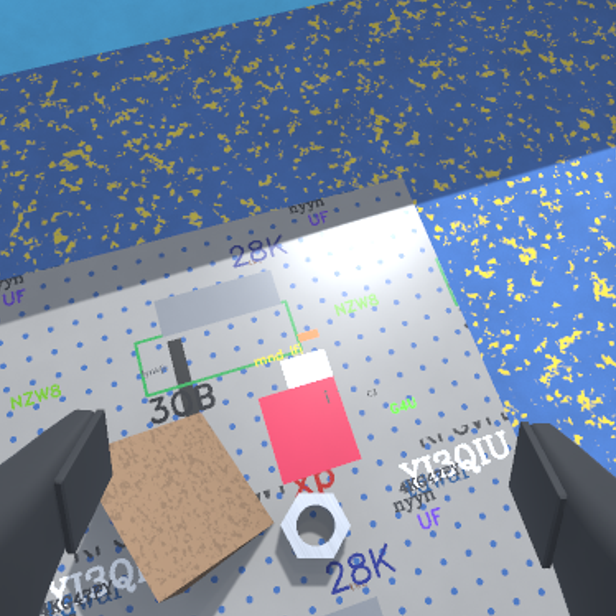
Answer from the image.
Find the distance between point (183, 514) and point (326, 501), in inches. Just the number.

4

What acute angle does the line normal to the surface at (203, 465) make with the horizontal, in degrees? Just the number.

41

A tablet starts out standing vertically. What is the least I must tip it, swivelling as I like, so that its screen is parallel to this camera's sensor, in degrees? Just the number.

68

